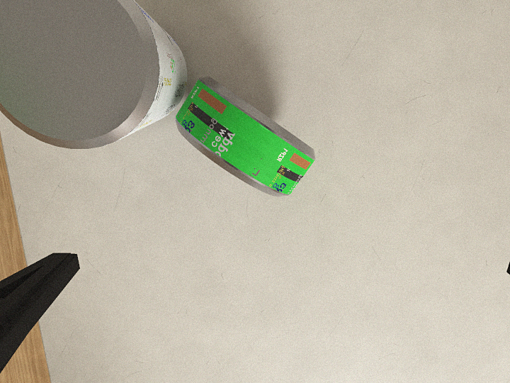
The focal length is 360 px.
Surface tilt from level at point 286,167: 33 degrees
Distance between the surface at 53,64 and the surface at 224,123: 7.8 centimetres
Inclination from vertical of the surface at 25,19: 90 degrees
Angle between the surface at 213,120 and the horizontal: 35 degrees
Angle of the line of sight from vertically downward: 17 degrees
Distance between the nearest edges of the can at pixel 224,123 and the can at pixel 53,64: 0.5 centimetres
